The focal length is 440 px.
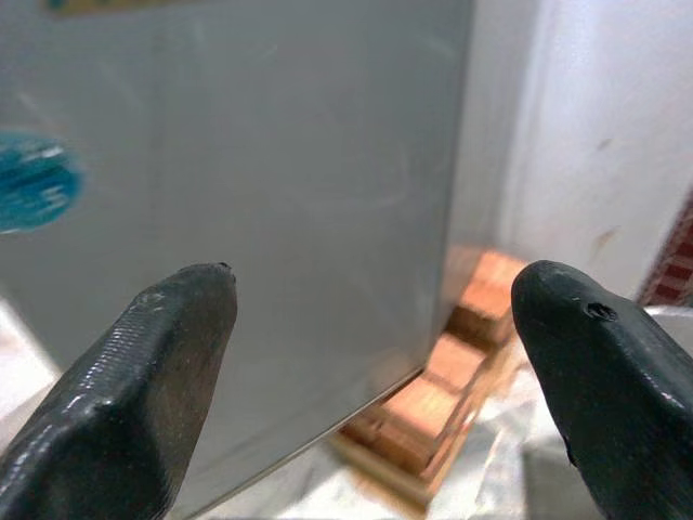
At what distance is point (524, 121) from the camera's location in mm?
849

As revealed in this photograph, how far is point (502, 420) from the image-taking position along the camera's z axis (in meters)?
0.875

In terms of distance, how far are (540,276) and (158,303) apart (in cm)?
7.4

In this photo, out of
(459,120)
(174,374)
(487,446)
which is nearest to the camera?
(174,374)

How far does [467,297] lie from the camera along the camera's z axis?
0.881 meters

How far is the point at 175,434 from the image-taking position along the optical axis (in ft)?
0.228

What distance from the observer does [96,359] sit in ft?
0.201

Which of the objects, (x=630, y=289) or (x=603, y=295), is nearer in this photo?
(x=603, y=295)

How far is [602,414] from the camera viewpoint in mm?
71

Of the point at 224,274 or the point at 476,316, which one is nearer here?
the point at 224,274

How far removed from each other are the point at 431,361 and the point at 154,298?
2.409ft

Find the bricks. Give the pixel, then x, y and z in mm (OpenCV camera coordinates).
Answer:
[448,389], at (158, 215, 732)

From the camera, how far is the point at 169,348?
0.066m

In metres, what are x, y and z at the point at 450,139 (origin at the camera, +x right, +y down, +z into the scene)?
(0.110, -0.136, 0.498)

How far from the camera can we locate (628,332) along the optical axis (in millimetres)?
69

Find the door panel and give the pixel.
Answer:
[238, 163]

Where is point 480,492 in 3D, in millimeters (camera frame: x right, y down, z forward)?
(225, 413, 779)

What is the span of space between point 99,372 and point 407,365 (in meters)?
0.707

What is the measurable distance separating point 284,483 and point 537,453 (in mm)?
477
